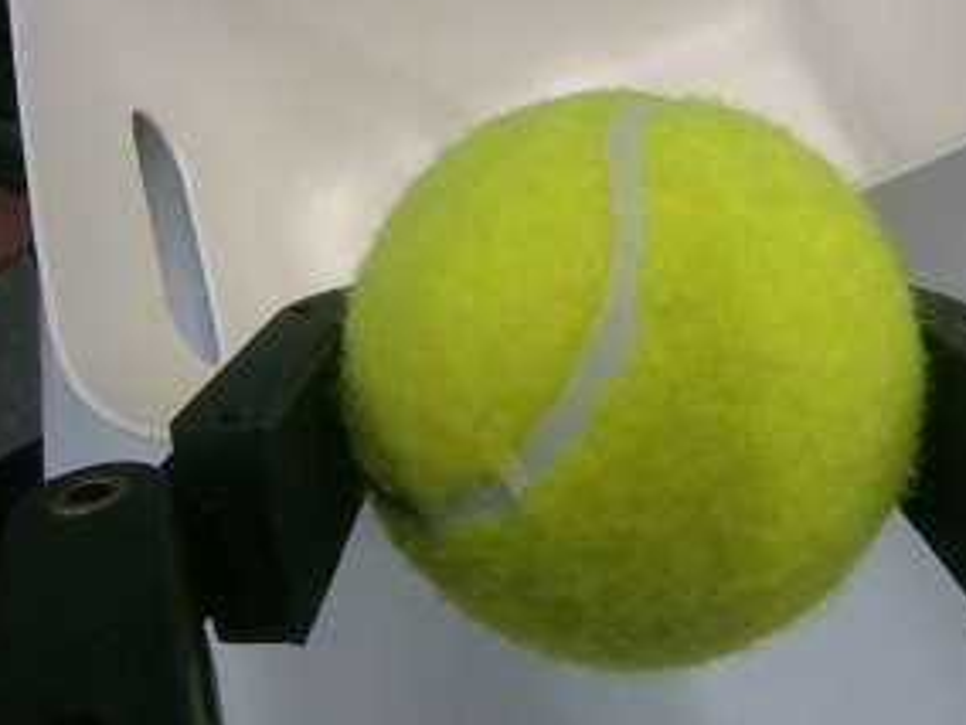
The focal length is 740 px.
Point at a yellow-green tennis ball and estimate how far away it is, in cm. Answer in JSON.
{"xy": [634, 362], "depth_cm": 6.9}
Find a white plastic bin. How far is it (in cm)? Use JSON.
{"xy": [253, 76], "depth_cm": 25.8}
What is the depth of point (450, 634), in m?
0.25
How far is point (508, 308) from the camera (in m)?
0.07
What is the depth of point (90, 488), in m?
0.07
